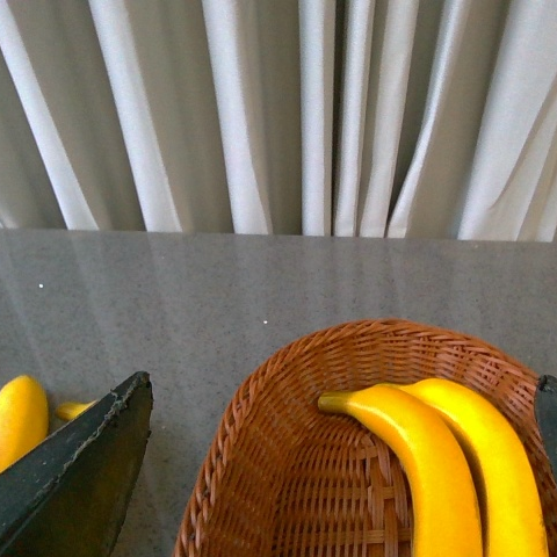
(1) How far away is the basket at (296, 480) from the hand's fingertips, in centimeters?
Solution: Close to 25.5 centimeters.
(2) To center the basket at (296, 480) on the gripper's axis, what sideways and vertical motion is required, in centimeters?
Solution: Move the gripper 1.5 centimeters left and 21.4 centimeters down.
